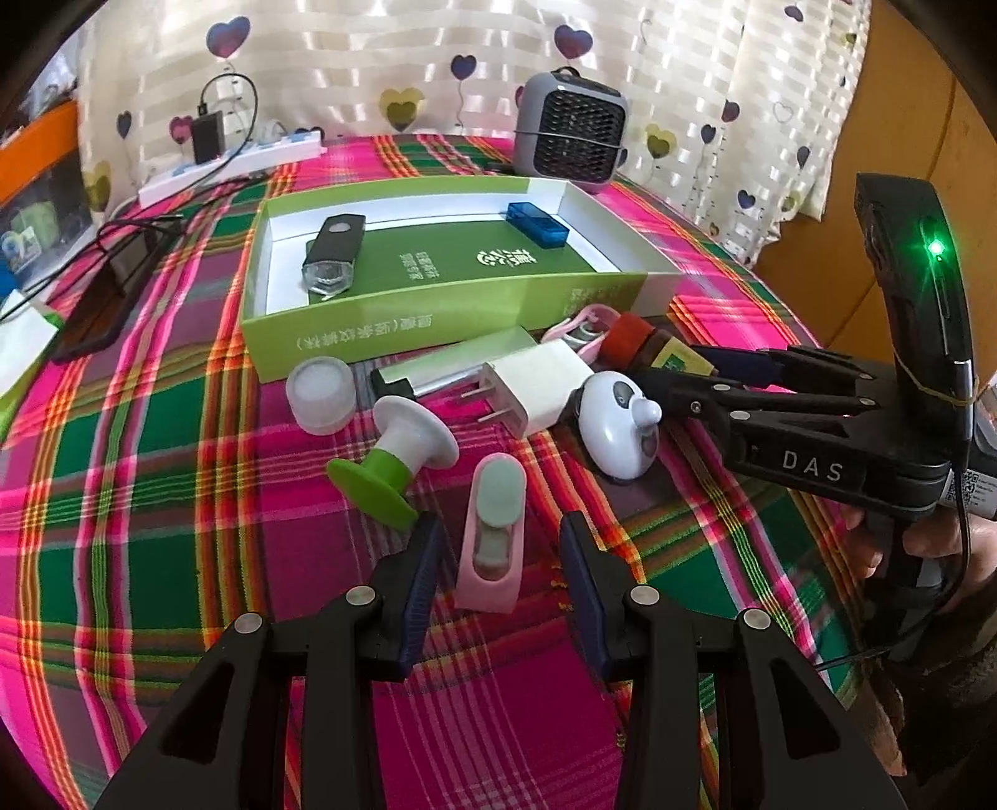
**Question:** Tell me how wide the pink clip at <475, 592> is.
**Answer:** About 1.7 cm across.

**Question:** Which is closest to the camera between the green box and the pink clip at <475, 592>?
**Answer:** The pink clip, it seems.

**Question:** I'd like to know the distance between the pink clip at <475, 592> and the green box at <403, 302>.
**Answer:** They're about 11.2 cm apart.

